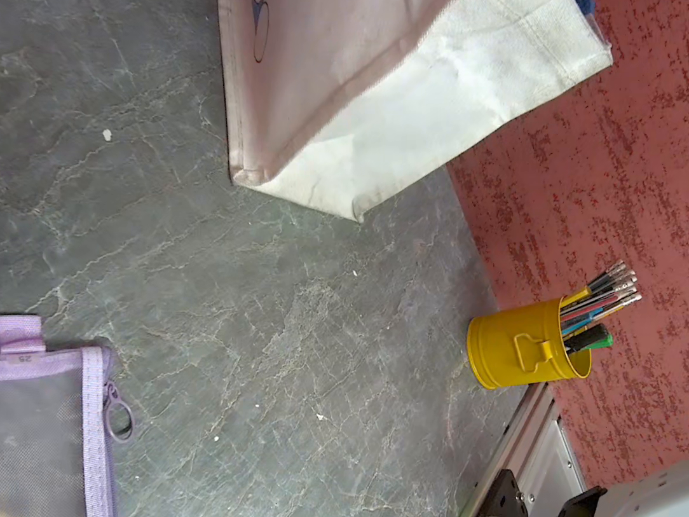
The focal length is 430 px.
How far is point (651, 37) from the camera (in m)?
0.488
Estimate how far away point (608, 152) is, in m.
0.548
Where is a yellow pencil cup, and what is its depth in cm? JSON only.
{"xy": [516, 342], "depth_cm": 49.7}
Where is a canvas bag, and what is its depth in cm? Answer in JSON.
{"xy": [397, 40], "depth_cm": 24.4}
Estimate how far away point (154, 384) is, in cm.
27.1
